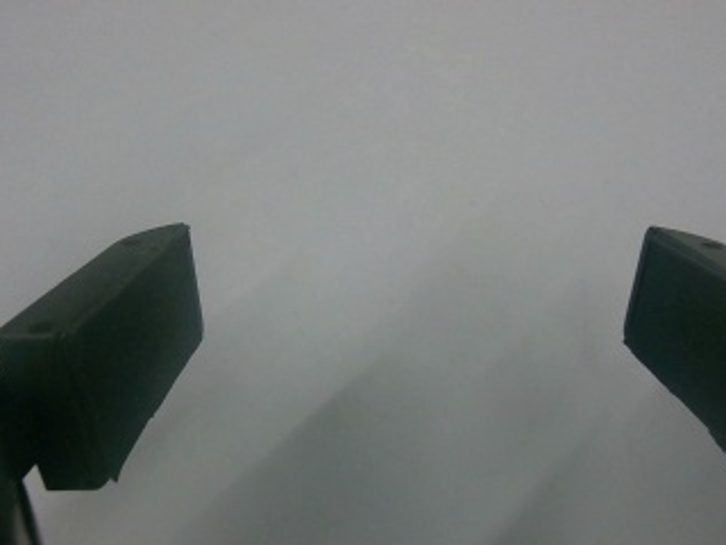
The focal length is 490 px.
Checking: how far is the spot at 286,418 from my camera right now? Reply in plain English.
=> Estimated at 12.8 cm.
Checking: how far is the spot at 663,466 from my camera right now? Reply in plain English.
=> Estimated at 11.0 cm.
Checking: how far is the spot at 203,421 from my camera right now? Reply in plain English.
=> Estimated at 13.1 cm.
